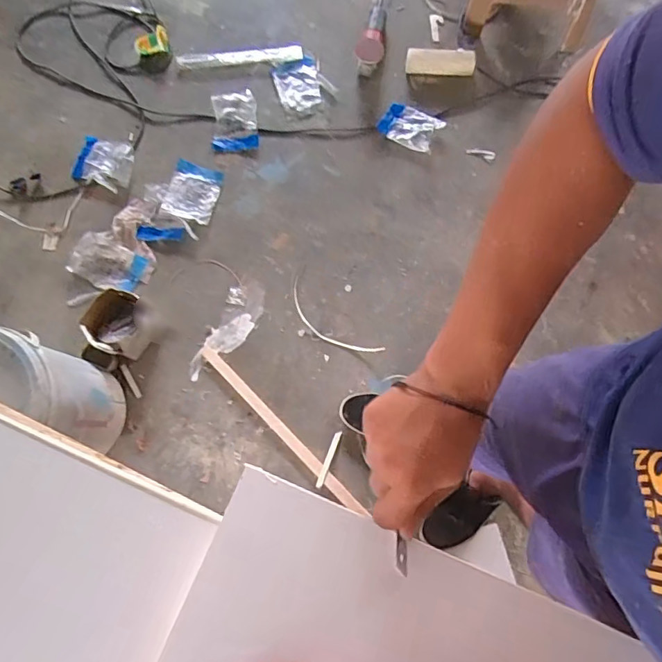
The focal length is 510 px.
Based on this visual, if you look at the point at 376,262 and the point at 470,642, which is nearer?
the point at 470,642

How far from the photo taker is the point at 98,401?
1161mm

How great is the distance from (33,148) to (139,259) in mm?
510

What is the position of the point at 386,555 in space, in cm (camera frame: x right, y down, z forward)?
(4.3, 17.3, 39.1)

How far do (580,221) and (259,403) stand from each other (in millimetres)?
1061

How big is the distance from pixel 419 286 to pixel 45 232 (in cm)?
108.2

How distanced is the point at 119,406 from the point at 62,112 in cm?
96.3

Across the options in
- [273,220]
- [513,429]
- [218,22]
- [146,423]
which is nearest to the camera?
[513,429]

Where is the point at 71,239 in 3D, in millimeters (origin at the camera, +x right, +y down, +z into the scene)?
(-743, -264, 1453)

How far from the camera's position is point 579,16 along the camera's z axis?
141.4 cm

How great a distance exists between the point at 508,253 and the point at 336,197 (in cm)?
114.2

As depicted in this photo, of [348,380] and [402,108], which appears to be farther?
[402,108]

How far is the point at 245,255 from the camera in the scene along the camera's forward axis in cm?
140.0

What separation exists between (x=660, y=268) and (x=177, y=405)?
1.290 m

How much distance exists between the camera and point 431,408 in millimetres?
371

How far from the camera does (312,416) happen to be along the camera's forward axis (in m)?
1.283

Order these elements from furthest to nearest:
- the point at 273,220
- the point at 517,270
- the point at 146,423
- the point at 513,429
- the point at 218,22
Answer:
the point at 218,22 > the point at 273,220 > the point at 146,423 > the point at 513,429 > the point at 517,270

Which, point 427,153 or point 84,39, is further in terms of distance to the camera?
point 84,39

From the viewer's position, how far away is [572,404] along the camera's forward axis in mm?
521

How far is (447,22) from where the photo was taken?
1.561 m

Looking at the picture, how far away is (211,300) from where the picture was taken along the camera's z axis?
1382 mm

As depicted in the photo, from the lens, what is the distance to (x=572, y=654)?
0.376m

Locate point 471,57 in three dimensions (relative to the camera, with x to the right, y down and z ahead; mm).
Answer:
(418, -814, 1507)
